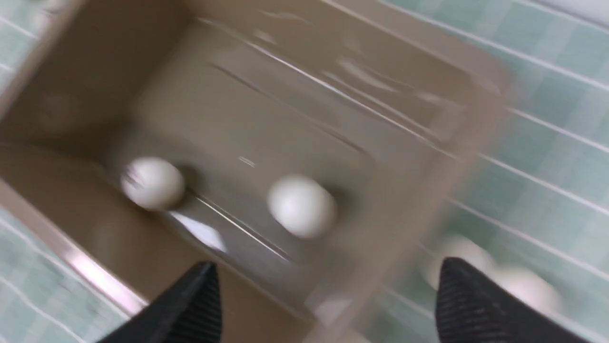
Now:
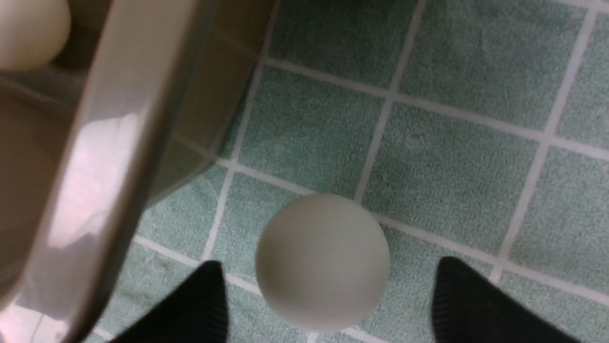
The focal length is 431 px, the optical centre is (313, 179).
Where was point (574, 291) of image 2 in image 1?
out of view
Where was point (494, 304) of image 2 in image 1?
on the gripper
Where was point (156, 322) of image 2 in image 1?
on the gripper
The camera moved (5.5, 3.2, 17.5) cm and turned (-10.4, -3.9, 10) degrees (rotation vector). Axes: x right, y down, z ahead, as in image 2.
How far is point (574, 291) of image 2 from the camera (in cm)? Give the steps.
Same point in image 1: out of view, so can't triangulate
Depth ≈ 13.2 cm
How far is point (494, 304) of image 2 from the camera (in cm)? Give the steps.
Same point in image 1: it moves with the camera, so can't triangulate
Depth ≈ 8.9 cm
